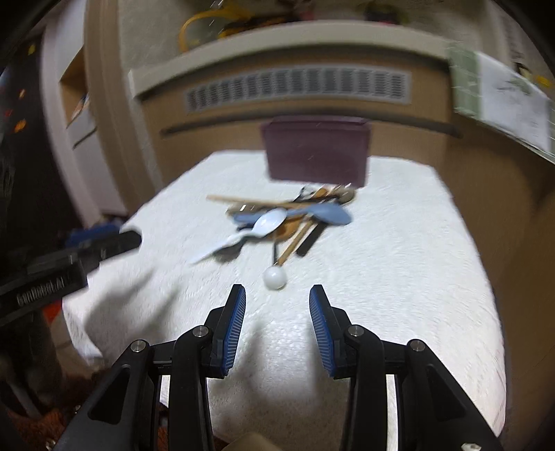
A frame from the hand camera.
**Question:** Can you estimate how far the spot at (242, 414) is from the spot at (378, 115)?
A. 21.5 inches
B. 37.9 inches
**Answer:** A.

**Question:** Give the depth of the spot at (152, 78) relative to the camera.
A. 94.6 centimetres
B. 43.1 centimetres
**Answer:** B.

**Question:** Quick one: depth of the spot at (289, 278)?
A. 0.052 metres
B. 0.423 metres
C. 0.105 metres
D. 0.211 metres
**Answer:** D.

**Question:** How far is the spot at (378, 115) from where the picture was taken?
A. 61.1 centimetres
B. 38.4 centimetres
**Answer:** B.

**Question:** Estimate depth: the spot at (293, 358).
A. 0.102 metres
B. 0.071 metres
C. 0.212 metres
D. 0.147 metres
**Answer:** D.

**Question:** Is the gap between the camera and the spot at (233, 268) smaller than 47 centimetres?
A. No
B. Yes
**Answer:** B.

